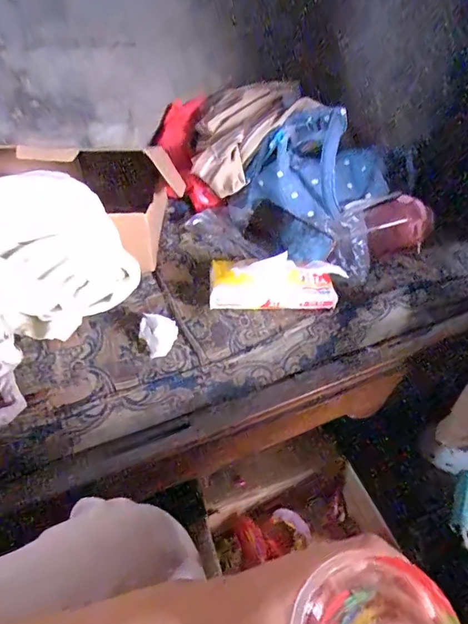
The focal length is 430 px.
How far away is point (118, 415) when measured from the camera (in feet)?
1.65

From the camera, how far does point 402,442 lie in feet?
2.11

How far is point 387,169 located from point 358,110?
11.4 centimetres

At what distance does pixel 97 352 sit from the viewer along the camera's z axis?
0.54 meters

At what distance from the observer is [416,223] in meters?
0.72

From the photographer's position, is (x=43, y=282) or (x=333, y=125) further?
(x=333, y=125)

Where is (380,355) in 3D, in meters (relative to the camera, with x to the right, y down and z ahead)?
(0.214, 0.064, 0.627)

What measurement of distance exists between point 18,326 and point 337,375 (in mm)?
425

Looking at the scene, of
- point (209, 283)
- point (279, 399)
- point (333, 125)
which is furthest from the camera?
point (333, 125)

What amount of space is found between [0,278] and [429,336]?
59.2 centimetres

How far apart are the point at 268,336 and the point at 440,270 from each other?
315 millimetres

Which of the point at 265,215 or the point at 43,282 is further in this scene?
the point at 265,215

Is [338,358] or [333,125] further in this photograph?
[333,125]

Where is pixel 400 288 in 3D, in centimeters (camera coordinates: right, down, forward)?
(25.3, -3.6, 65.2)

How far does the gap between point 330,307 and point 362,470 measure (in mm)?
256

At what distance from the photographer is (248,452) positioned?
596 millimetres

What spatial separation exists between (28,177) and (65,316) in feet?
0.65

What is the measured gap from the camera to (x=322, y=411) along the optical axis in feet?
2.01

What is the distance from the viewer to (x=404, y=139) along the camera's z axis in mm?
748

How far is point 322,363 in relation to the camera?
1.946ft

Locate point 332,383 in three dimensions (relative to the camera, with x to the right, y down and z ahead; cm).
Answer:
(13.4, 9.7, 58.6)

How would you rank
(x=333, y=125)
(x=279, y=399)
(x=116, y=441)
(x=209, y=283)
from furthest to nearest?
(x=333, y=125), (x=209, y=283), (x=279, y=399), (x=116, y=441)

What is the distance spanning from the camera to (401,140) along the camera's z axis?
2.455ft
